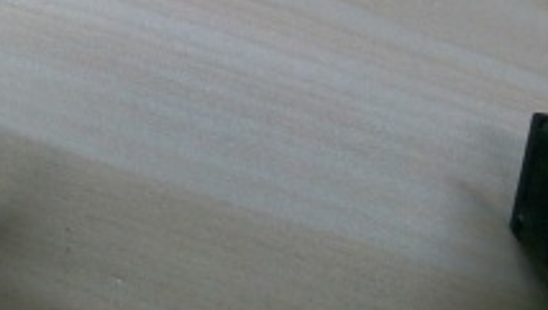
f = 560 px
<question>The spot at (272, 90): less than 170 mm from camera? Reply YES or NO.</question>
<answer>YES.</answer>
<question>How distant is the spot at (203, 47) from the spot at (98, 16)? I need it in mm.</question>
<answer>About 24 mm.</answer>
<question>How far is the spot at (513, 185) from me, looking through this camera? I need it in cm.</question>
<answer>About 11.0 cm.</answer>
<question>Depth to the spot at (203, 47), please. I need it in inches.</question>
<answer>About 4.4 in.</answer>
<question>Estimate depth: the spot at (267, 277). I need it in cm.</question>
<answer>About 9.8 cm.</answer>
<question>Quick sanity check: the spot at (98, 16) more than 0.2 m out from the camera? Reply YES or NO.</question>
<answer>NO.</answer>
